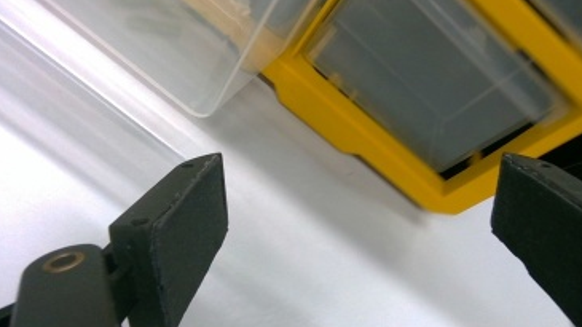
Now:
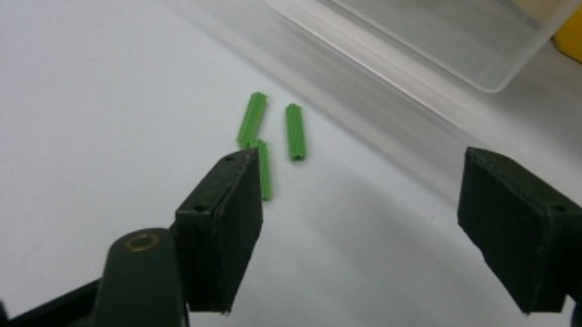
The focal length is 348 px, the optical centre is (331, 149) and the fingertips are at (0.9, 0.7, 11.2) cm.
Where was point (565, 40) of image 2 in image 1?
[283, 93]
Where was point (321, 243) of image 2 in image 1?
out of view
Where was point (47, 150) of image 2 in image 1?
out of view
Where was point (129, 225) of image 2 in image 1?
out of view
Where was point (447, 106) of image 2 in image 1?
[166, 129]
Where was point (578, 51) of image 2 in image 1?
[291, 103]
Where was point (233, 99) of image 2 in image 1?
out of view
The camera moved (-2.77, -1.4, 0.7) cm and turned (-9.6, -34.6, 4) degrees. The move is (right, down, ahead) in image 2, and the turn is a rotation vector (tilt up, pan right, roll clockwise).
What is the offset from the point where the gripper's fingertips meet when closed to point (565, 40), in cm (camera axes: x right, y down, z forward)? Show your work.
Match in image 1: (283, 93)
Lens distortion: small
With the camera's turn undone = (283, 93) rotated by (9.6, 34.6, -4) degrees = (503, 15)
Parallax in x = 503 − 565 = -62 px
Pixels from centre = 503 − 331 = 172 px
Depth = (focal length × move right − pixels from centre × move ahead) ÷ parallax = (348 × (-2.77) − 172 × 0.7) ÷ (-62) = (-963.96 − 120.4) ÷ (-62) = -1084.36 ÷ (-62) = 17.5 cm
Right of the camera ≈ 12.0 cm
Down from the camera ≈ -5.5 cm
From the fingertips = (right, down, depth) − fingertips = (12.0, -5.5, 17.5) − (0.9, 0.7, 11.2) = (11.1, -6.2, 6.3) cm
Between the fingers? no
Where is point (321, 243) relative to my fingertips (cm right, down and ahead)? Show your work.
Match in image 1: out of view, so can't triangulate
Depth by eye ≈ 12.8 cm
Right of the camera = (x − centre x) × depth ÷ focal length = (321 − 331) × 12.8 ÷ 348 = -0.4 cm
Down from the camera = (y − centre y) × depth ÷ focal length = (243 − 149) × 12.8 ÷ 348 = 3.5 cm
From the fingertips = (right, down, depth) − fingertips = (-0.4, 3.5, 12.8) − (0.9, 0.7, 11.2) = (-1.3, 2.8, 1.6) cm
Between the fingers? no
